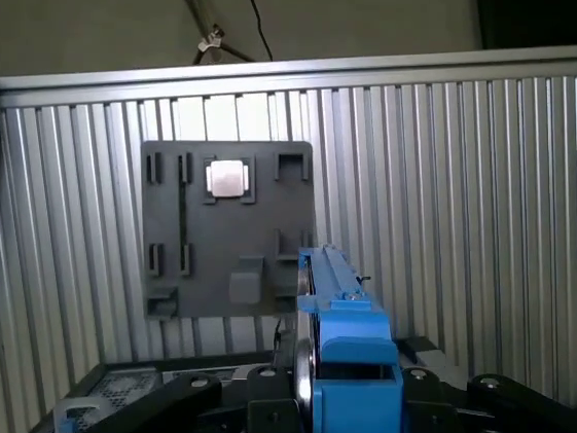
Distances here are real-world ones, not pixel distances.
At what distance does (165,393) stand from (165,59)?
1299 millimetres

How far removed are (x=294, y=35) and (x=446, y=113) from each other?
2.852 ft

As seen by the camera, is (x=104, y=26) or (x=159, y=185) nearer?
(x=159, y=185)

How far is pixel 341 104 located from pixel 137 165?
26.3cm

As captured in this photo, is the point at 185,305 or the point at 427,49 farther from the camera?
the point at 427,49

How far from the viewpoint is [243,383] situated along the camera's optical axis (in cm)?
10.4

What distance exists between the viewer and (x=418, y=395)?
0.093 meters

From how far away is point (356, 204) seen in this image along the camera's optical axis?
509 millimetres

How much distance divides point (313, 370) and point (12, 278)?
52.5cm

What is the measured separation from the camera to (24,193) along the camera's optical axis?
19.36 inches

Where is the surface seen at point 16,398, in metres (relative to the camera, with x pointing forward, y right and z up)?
(0.507, -0.340, -0.228)

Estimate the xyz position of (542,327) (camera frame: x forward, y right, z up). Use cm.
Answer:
(53.4, 34.7, -15.2)

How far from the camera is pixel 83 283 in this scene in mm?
502

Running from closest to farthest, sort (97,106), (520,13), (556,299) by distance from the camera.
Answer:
(97,106) < (556,299) < (520,13)

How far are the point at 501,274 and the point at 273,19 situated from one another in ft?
3.432

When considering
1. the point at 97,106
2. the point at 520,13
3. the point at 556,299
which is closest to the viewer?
the point at 97,106

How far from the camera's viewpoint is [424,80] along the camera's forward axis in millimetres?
505

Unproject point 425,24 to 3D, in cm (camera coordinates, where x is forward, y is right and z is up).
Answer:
(126.7, 43.6, 61.3)

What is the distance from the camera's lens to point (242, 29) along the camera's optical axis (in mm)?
1238

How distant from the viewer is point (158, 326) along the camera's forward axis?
508 mm

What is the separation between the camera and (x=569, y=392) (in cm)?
54.3

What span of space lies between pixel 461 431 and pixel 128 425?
0.220 ft

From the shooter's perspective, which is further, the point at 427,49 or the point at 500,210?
the point at 427,49
